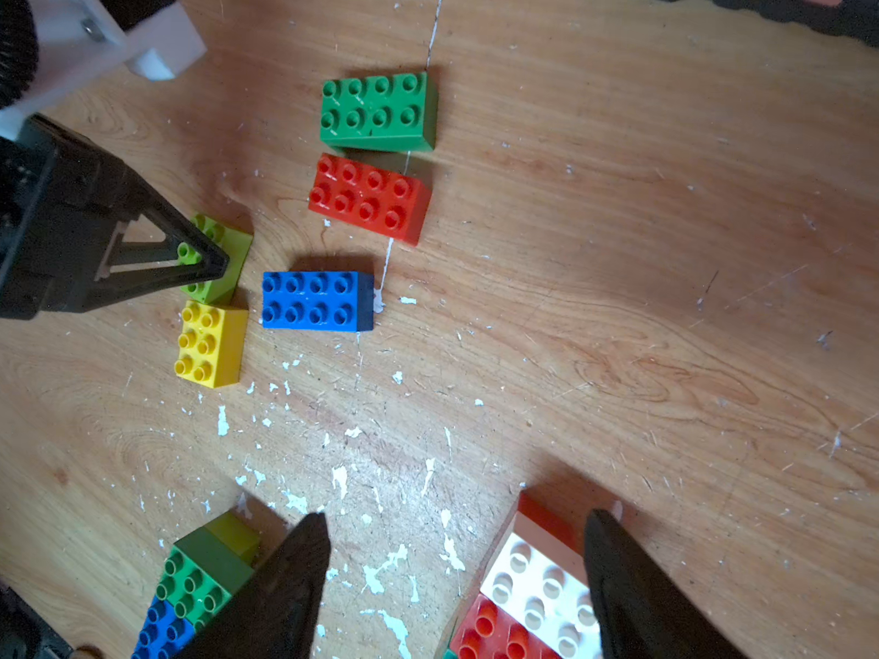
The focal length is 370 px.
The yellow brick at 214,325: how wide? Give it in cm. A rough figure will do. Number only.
4
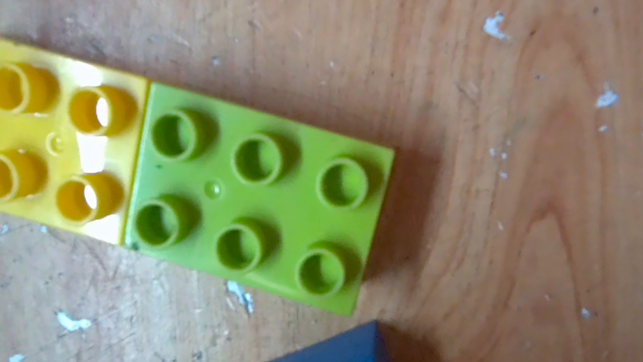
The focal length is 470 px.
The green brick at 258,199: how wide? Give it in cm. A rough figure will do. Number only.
3
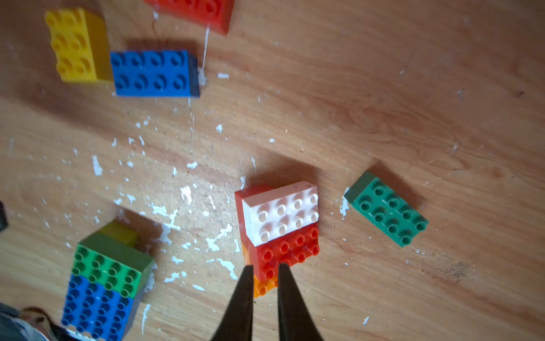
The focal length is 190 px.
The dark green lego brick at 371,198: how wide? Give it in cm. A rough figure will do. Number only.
3
